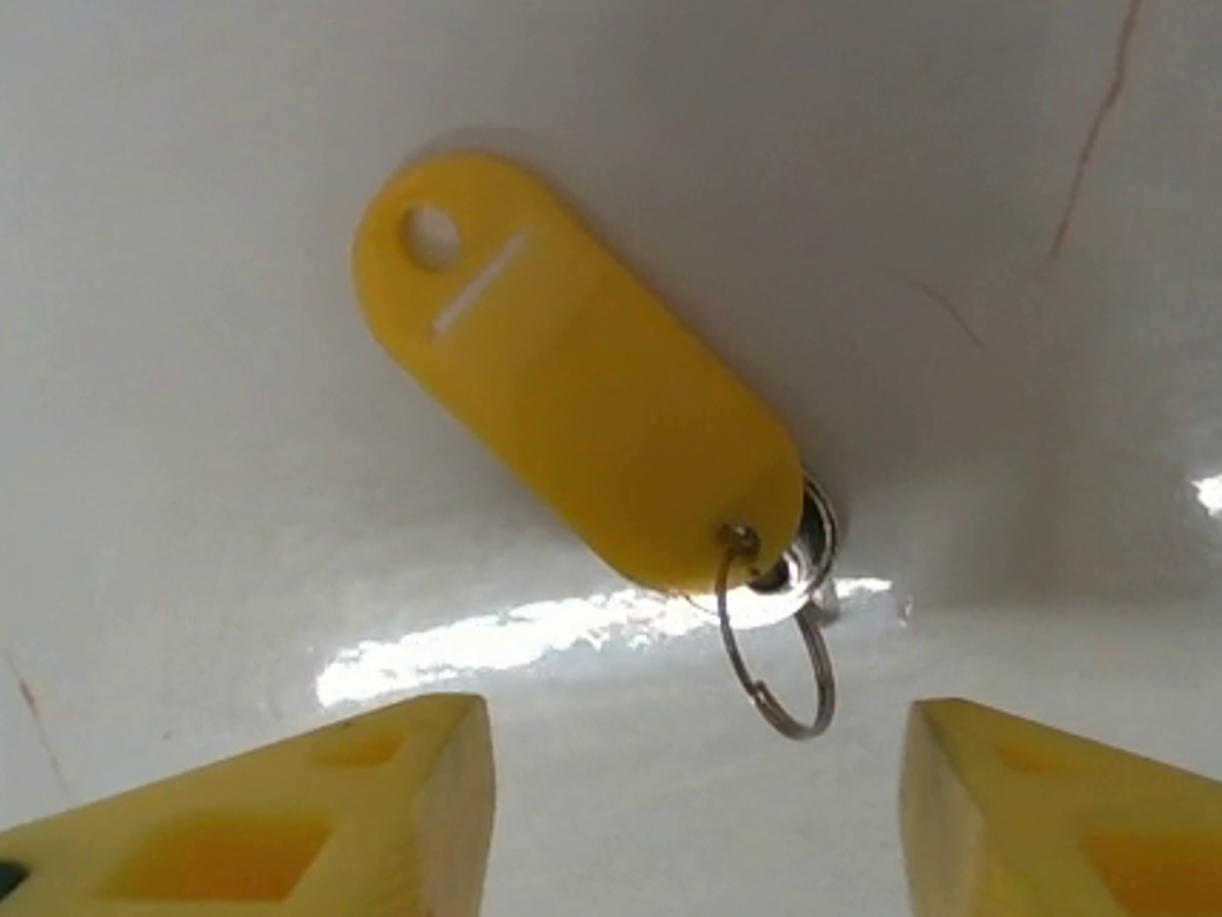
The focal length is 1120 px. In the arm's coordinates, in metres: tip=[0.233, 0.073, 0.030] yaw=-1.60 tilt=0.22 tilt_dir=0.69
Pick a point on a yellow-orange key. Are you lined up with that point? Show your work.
Yellow-orange key: pixel (497, 300)
Where the gripper would land: (725, 634)
Offset right in the image ≈ -0.021 m
Offset up in the image ≈ 0.033 m
Image right, in the arm's axes = (cos(yaw), sin(yaw)) = (cos(-1.60), sin(-1.60)) = (-0.029, -1.000)
Image up, in the arm's axes = (-sin(yaw), cos(yaw)) = (1.000, -0.029)
Move = offset right × image right + offset up × image up = -0.021 × (-0.029, -1.000) + 0.033 × (1.000, -0.029) = (0.034, 0.020) m
Target = tip + move = (0.233, 0.073) + (0.034, 0.020) = (0.267, 0.093) m
Length of the move = √(0.034² + 0.020²) = 0.039 m
Lined up (within 0.02 m)? 0.039 ≥ 0.02, so no
